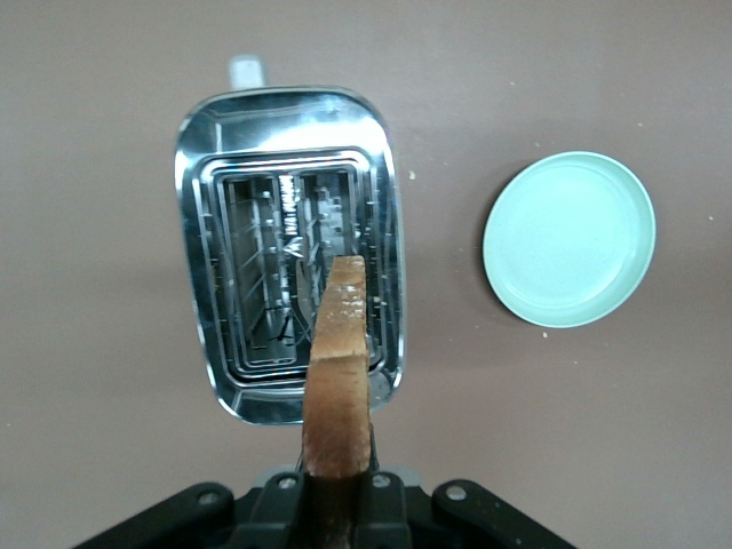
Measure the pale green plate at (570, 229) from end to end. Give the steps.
Actual span ~ 19.7 cm
Edges: (505, 303), (634, 175)
Span in the image = sqrt((634 - 505)**2 + (303 - 175)**2) = 182 px
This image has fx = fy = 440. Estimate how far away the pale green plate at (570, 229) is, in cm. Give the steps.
Distance = focal length * actual span / span in the image = 440 * 19.7 / 182 = 47.6 cm
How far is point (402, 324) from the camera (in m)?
0.340
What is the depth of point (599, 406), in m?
0.571
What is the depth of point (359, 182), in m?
0.306
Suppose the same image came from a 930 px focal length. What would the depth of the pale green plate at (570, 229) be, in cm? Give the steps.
Distance = focal length * actual span / span in the image = 930 * 19.7 / 182 = 100.7 cm
